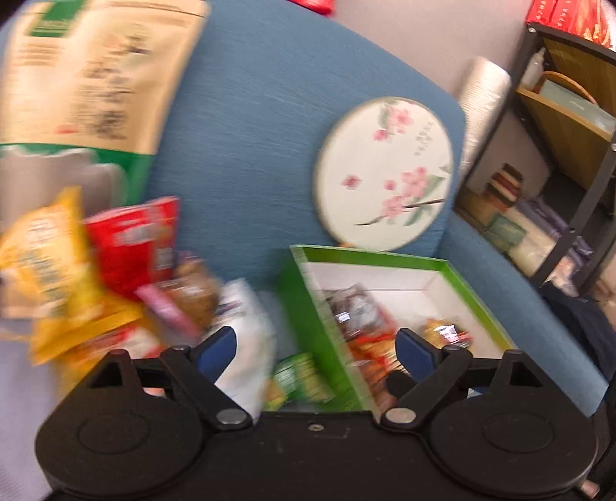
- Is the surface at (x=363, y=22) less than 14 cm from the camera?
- No
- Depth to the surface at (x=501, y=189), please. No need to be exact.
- Approximately 52 cm.
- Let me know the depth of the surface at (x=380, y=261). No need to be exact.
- The depth is 38 cm.
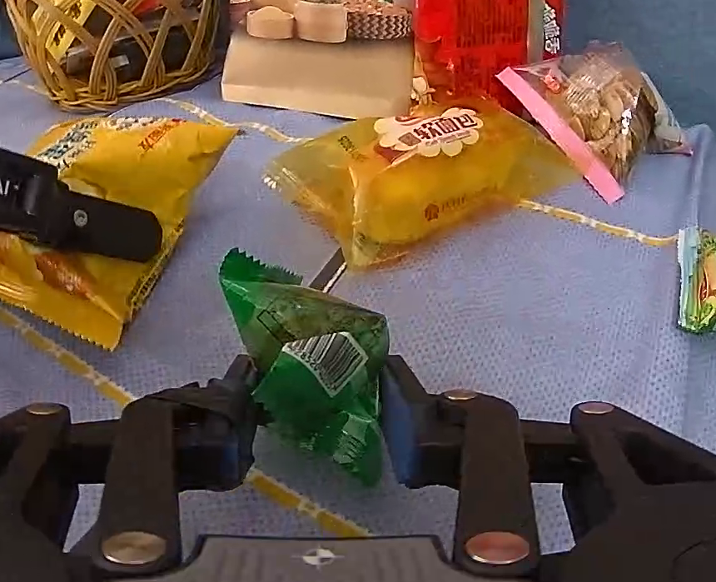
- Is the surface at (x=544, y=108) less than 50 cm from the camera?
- Yes
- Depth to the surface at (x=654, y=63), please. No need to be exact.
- Approximately 28 cm.
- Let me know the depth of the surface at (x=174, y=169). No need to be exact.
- The depth is 18 cm.
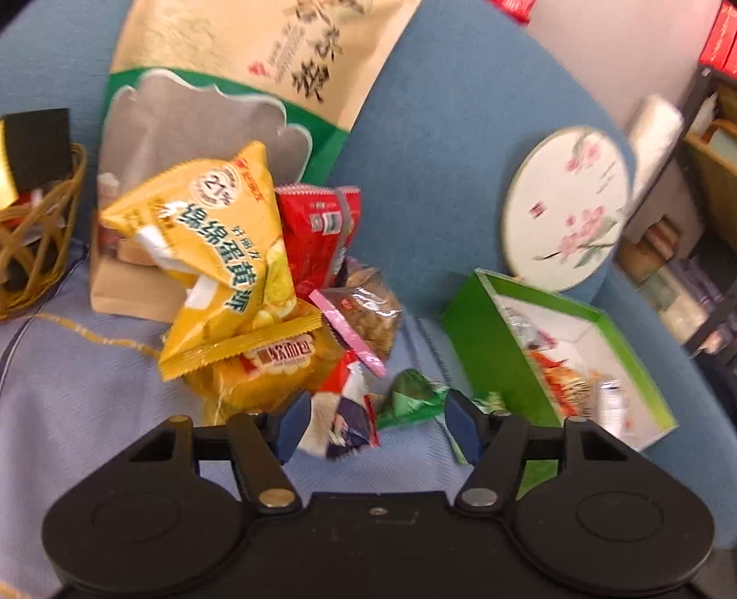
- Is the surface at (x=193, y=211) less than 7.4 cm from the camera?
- No
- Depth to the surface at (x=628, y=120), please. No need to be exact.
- Approximately 39 cm.
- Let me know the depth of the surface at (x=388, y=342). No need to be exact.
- The depth is 26 cm.
